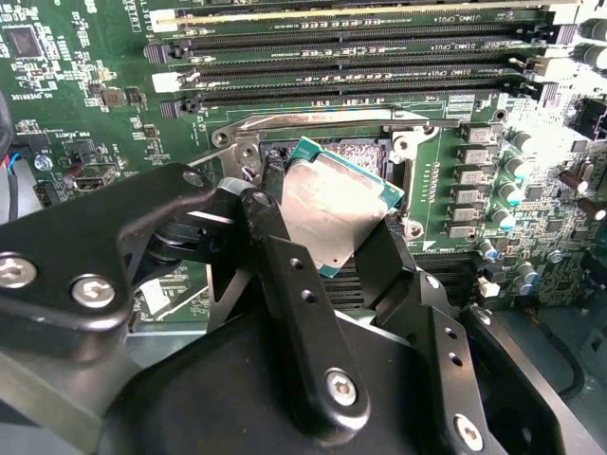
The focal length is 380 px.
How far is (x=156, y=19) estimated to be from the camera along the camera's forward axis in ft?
0.420

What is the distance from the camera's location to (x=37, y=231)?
67 millimetres

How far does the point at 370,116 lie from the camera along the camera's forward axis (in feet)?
0.545

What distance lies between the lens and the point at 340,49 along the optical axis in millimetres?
151

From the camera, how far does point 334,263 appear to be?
0.162 m

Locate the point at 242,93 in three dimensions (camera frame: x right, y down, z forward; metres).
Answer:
(-0.025, -0.056, 0.158)

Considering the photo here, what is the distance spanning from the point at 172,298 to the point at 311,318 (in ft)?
0.573

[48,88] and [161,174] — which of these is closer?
[161,174]

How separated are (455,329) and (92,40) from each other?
0.169 metres

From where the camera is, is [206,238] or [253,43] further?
[253,43]

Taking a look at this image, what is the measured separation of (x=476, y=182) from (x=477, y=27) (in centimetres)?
6.7

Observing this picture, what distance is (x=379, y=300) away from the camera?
0.436ft

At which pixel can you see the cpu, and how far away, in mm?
(337, 203), 144 mm

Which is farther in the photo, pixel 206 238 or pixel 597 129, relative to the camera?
pixel 597 129

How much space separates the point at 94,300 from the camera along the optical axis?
6.0 cm

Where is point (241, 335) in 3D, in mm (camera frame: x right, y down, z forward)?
(-12, 21, 72)

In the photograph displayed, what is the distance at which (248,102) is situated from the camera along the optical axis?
0.161 m

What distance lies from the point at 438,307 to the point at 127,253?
0.278 feet
